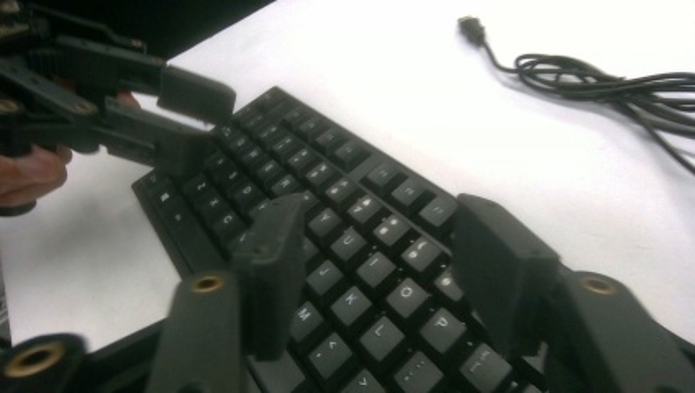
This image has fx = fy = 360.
I want to know how far the spot at pixel (105, 343) is from the camera. Report lengths in cm. Tell me briefly.
I'd estimate 18.8 cm.
So how far away from us is the spot at pixel (520, 298) in this picture (cm)? Tell me briefly.
Depth: 7.1 cm.
What's the distance to the spot at pixel (559, 125) from the camera position (cm)? Tell me briefly.
The camera is 21.8 cm from the spot at pixel (559, 125).
Depth estimate for the spot at pixel (436, 22), please. Report lengths in cm. Tell me briefly.
Maybe 32.7 cm.
